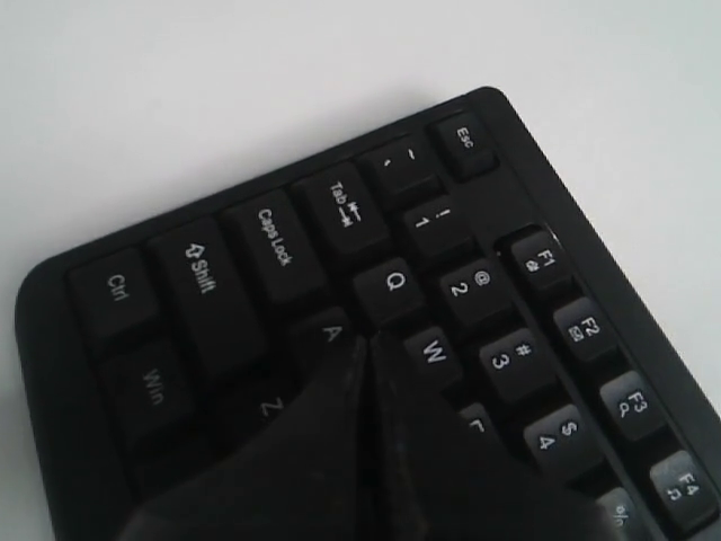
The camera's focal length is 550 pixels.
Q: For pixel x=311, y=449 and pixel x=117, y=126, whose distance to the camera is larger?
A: pixel x=117, y=126
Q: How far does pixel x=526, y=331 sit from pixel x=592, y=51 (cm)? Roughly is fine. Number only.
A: 11
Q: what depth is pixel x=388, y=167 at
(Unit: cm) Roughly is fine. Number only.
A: 14
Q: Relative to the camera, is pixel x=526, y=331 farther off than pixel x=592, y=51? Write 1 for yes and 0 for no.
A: 0
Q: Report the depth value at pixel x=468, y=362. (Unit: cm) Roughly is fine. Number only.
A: 13
